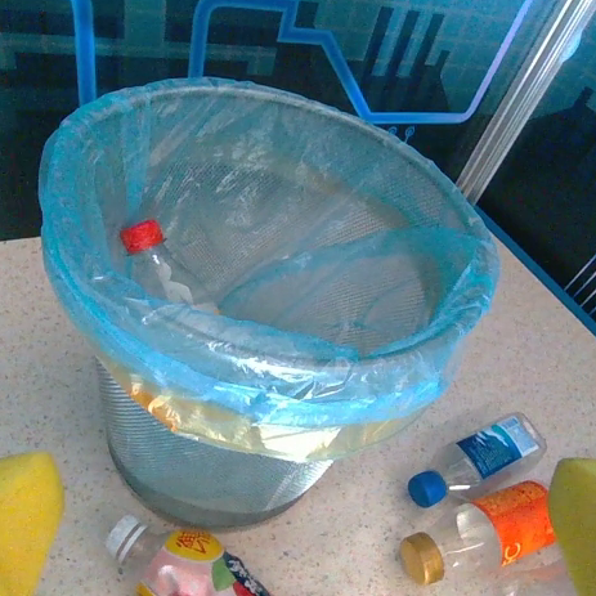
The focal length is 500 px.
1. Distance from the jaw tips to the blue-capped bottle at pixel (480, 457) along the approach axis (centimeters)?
29.5 cm.
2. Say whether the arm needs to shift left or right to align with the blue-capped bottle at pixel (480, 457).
Right.
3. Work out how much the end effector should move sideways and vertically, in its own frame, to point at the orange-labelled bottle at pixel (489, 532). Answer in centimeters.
16.4 cm to the right, then 30.5 cm down.
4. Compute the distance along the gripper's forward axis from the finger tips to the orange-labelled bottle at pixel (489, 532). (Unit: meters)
0.230 m.
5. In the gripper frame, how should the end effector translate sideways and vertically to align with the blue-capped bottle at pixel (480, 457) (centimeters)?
17.1 cm to the right, then 28.2 cm down.
